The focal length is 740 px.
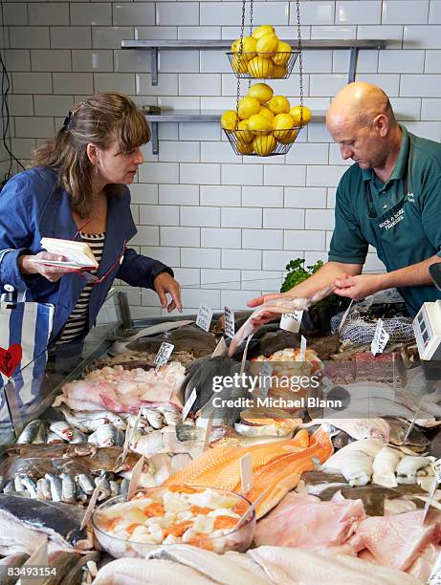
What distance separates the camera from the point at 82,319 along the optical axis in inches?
110

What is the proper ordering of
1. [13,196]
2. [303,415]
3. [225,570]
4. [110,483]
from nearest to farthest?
[225,570] < [110,483] < [303,415] < [13,196]

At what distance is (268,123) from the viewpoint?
9.30 ft

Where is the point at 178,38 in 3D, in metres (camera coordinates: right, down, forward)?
(-0.27, -1.64, 4.79)

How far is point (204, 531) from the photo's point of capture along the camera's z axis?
1426mm

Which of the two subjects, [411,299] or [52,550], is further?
[411,299]

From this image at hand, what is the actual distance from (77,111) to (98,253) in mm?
530

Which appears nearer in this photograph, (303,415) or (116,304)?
(303,415)

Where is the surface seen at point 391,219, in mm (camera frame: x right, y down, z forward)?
(700, -299, 3029)

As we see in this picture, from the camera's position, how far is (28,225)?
8.69 feet

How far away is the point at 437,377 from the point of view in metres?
2.06

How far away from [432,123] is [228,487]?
12.0ft

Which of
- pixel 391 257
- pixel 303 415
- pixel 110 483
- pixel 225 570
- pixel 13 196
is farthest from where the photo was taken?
pixel 391 257

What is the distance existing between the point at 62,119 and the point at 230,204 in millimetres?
1267

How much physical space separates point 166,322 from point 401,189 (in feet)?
3.55

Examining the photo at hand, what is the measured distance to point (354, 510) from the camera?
5.09 ft

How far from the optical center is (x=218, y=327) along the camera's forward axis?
103 inches

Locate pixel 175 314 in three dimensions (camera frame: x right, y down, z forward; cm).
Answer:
(-18, 9, 290)

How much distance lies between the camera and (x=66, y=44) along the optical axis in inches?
192

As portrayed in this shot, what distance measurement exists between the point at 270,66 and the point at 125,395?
1423 millimetres

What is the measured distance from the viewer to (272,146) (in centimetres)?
288

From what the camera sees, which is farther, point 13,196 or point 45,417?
point 13,196

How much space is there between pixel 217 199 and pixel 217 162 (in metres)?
0.24
